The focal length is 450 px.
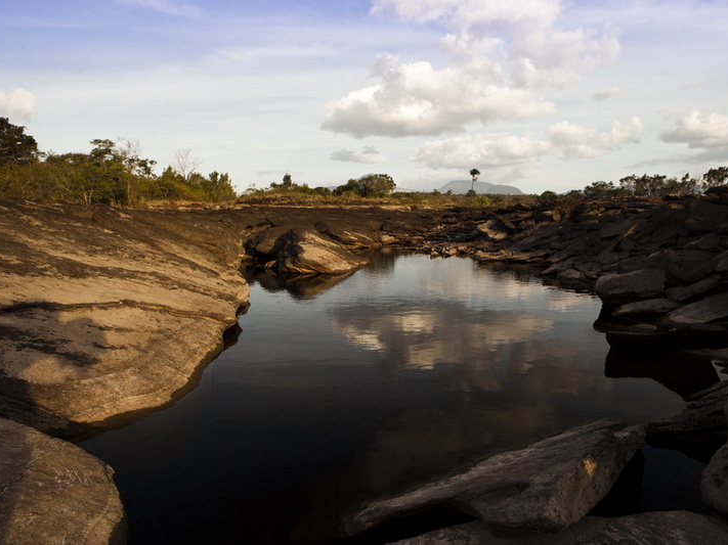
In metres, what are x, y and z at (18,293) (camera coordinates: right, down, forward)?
(-8.47, 0.53, 11.47)

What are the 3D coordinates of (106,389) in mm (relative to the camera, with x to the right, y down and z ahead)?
(-5677, 2583, 10244)

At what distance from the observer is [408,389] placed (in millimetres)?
12360

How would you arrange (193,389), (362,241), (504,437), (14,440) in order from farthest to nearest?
(362,241) → (193,389) → (504,437) → (14,440)

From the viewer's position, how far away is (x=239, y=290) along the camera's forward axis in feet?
68.9

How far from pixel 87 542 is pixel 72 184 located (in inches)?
2192

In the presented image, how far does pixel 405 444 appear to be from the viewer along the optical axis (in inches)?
372

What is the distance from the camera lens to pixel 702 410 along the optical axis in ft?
29.5

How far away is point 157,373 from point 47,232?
739 centimetres

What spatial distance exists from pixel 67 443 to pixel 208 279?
38.2ft

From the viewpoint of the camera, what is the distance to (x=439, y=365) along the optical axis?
14103 millimetres

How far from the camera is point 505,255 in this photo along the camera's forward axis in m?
42.4

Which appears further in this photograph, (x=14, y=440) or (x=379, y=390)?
(x=379, y=390)

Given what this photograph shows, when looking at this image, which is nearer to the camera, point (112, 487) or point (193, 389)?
point (112, 487)

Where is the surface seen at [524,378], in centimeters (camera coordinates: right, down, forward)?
(467, 309, 1295)

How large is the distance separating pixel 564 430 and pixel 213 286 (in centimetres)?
1448

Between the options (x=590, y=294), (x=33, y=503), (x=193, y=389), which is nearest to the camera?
(x=33, y=503)

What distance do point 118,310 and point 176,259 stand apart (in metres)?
6.15

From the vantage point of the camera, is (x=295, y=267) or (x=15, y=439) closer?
(x=15, y=439)

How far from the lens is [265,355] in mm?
15560

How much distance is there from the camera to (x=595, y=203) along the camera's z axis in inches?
1769

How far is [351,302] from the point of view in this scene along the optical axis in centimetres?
2419

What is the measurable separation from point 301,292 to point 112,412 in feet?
56.0
